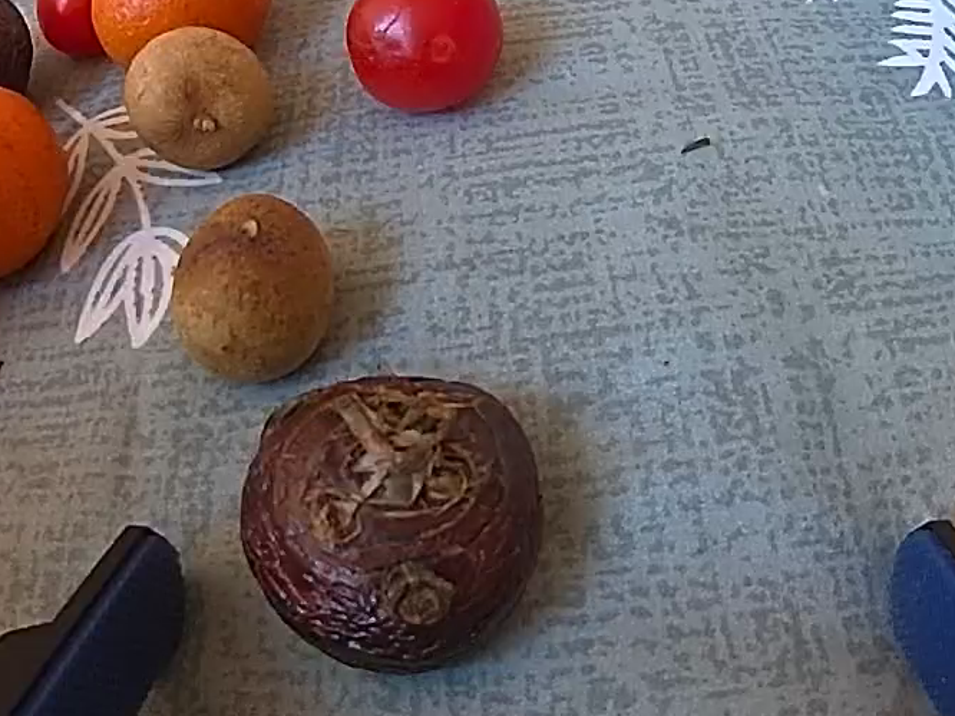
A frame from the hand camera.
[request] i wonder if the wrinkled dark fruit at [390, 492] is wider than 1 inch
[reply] yep
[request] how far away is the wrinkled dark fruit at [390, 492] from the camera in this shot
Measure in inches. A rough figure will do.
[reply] 4 inches
